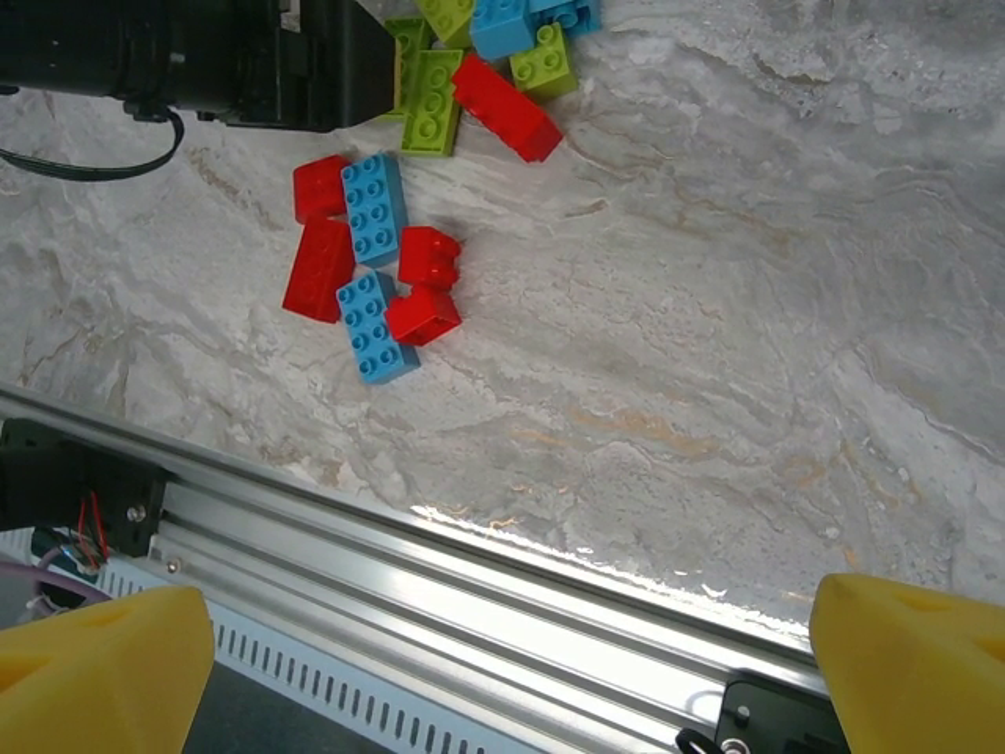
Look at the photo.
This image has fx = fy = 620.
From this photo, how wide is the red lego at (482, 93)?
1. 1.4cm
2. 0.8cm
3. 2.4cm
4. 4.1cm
3
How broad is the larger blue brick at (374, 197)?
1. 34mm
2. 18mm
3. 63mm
1
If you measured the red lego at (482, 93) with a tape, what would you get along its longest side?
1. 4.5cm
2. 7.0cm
2
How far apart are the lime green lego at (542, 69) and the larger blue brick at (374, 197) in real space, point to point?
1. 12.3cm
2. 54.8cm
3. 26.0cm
1
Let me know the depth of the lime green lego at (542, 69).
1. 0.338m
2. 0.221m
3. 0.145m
1
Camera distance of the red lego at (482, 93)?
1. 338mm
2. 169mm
1
